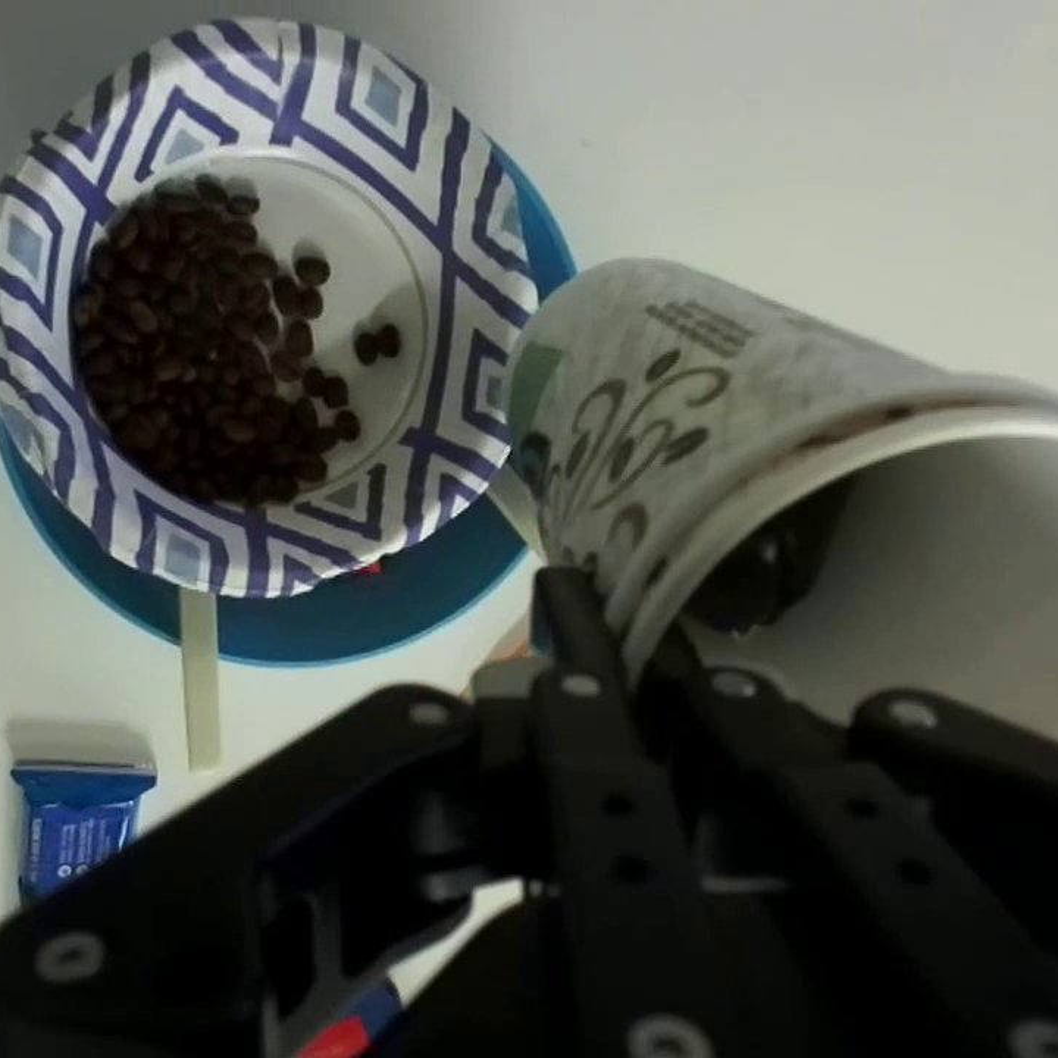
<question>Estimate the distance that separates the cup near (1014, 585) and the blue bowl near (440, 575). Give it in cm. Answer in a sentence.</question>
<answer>Measured in 3D, the distance from the cup near (1014, 585) to the blue bowl near (440, 575) is 19.7cm.</answer>
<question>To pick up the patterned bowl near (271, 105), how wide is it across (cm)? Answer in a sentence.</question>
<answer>From the image, the width of the patterned bowl near (271, 105) is estimated at 15.1cm.</answer>
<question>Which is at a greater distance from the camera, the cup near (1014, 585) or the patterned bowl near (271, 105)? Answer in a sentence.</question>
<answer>Of the pair the cup near (1014, 585) and the patterned bowl near (271, 105), the one farther out is the patterned bowl.</answer>
